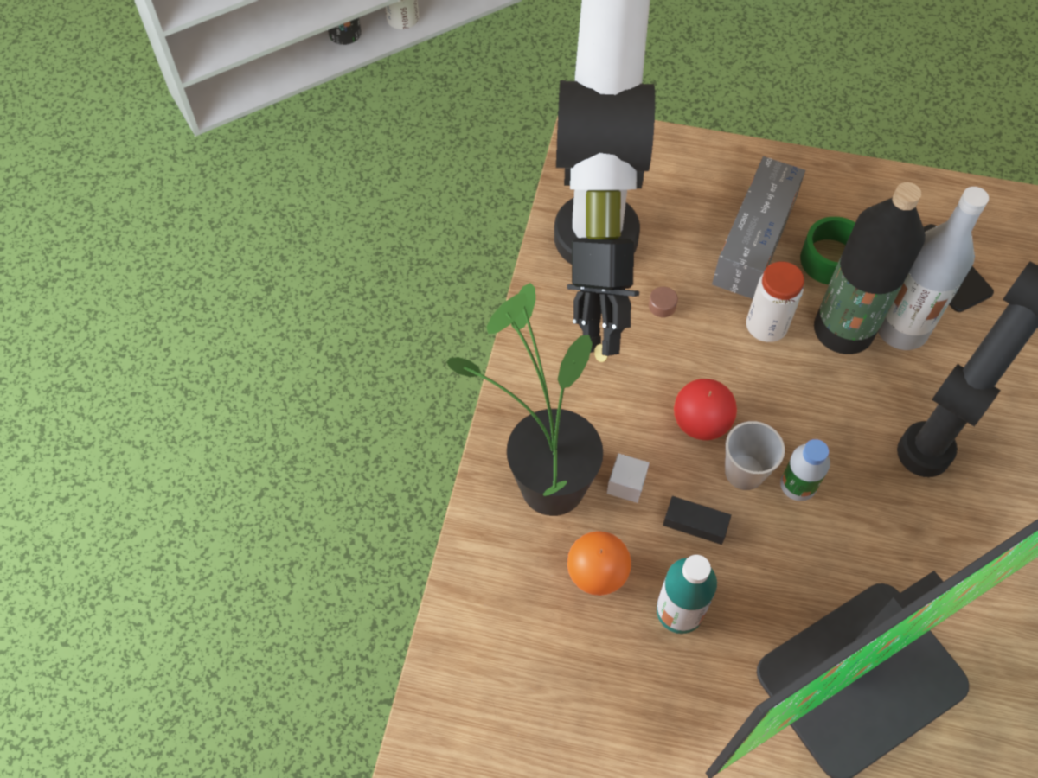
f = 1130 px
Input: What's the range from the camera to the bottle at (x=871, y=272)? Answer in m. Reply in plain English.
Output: The distance from the camera to the bottle at (x=871, y=272) is 1.44m.
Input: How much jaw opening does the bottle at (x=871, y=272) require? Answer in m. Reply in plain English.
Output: The real width of the bottle at (x=871, y=272) is roughly 0.09m.
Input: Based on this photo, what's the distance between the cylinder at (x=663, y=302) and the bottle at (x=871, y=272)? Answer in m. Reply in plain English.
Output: The direct distance between the cylinder at (x=663, y=302) and the bottle at (x=871, y=272) works out to 0.31m.
